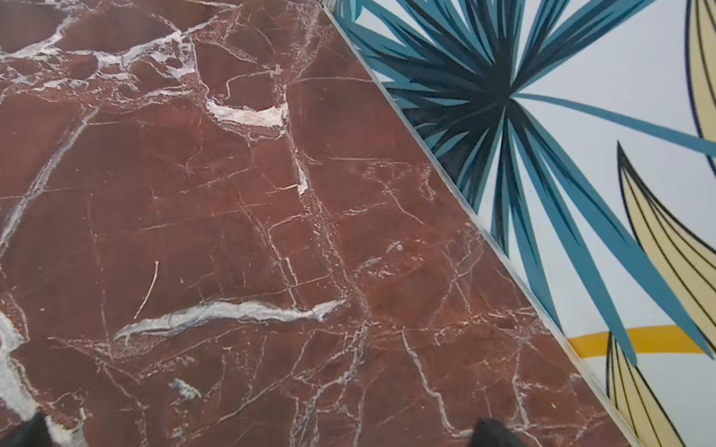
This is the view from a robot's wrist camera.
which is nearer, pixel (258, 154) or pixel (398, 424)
Pixel (398, 424)
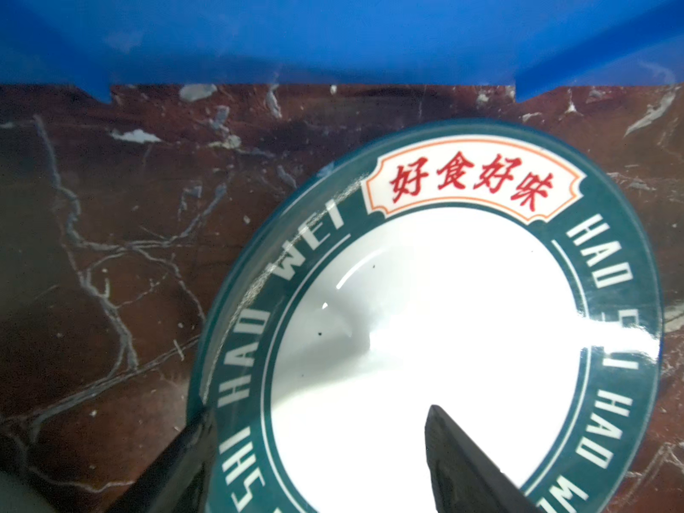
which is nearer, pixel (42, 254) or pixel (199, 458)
Pixel (199, 458)
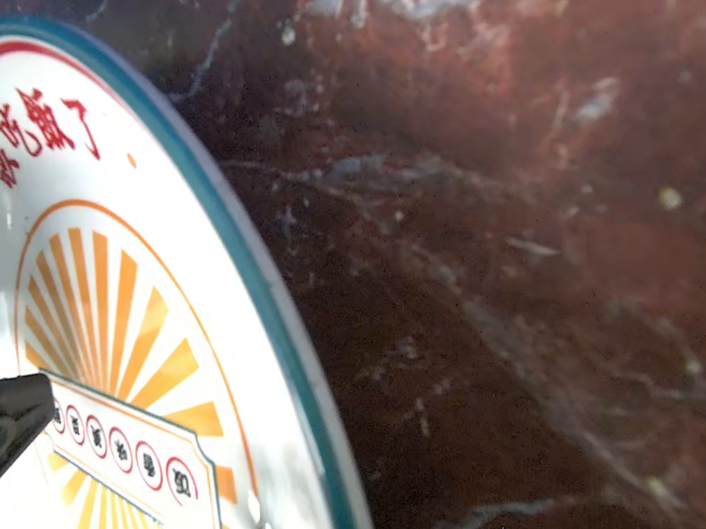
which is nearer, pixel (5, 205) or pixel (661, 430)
Pixel (661, 430)
